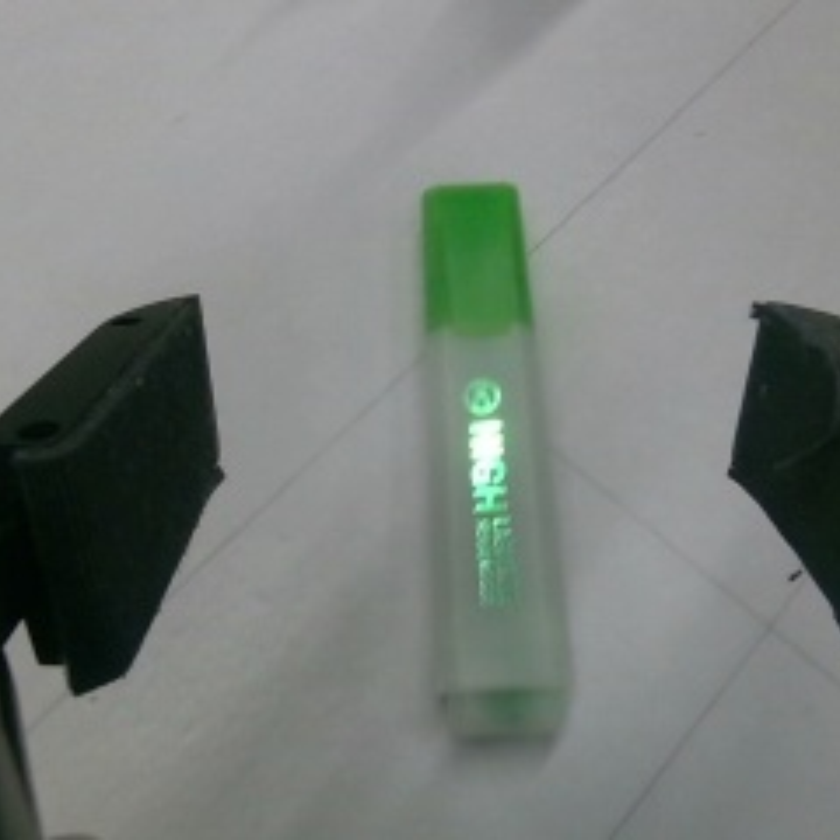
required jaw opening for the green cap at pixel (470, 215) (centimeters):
2
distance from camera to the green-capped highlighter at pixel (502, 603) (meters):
0.14
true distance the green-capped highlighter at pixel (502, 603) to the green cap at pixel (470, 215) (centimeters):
9
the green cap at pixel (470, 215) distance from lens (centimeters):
18
